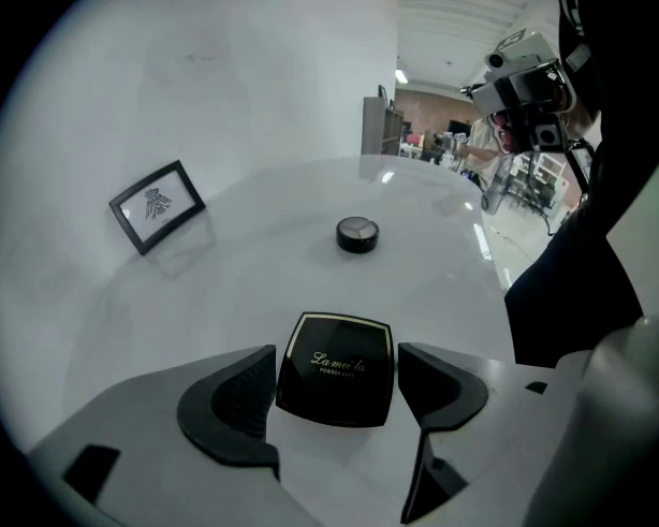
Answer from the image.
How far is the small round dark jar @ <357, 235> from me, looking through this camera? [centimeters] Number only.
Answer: 17.3
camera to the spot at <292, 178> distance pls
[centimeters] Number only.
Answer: 35.8
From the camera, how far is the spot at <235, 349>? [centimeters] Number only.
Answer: 11.1
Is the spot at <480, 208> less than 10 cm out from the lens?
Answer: no
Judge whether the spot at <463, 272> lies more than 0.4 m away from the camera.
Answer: no
